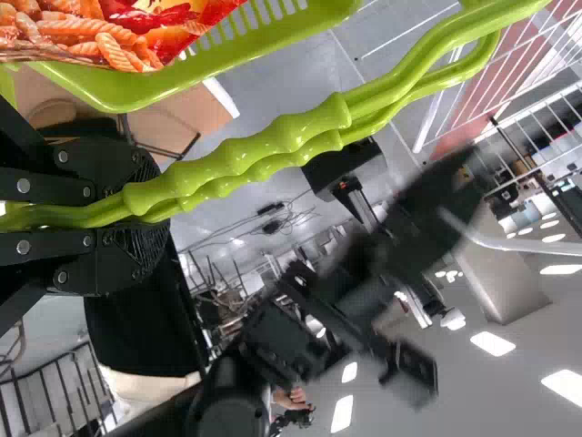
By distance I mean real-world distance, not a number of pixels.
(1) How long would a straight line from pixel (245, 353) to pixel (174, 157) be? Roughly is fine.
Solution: approximately 1.35 m
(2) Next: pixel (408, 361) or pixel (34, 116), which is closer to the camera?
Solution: pixel (408, 361)
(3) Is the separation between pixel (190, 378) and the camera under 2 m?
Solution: yes
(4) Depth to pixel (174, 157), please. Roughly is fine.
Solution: approximately 1.57 m
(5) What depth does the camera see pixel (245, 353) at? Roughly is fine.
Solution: approximately 0.36 m
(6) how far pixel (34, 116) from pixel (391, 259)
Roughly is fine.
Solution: approximately 1.31 m
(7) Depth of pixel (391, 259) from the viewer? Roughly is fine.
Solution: approximately 0.26 m
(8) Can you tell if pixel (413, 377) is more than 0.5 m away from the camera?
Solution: no
